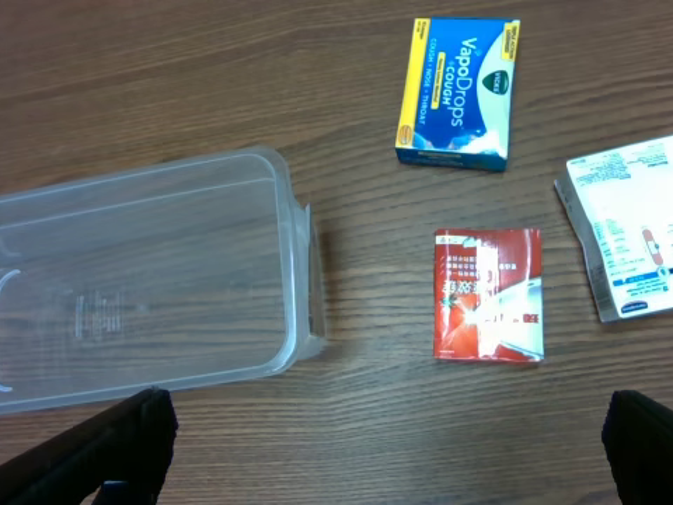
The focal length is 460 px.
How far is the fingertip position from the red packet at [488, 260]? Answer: 22.2 cm
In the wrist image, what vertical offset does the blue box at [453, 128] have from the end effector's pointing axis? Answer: 1.5 cm up
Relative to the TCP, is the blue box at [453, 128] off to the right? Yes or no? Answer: yes
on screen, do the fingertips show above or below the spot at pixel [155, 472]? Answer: above
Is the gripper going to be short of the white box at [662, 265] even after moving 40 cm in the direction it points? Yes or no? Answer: no
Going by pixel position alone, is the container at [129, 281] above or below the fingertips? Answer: above
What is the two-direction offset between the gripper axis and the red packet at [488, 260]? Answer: 6.9 cm to the right and 6.1 cm down
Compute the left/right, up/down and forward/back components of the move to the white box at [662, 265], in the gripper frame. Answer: 17.0 cm to the right, 5.2 cm down and 17.8 cm forward
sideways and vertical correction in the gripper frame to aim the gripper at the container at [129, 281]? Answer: 21.0 cm to the left and 10.6 cm down
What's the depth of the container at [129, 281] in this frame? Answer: 37.2 cm
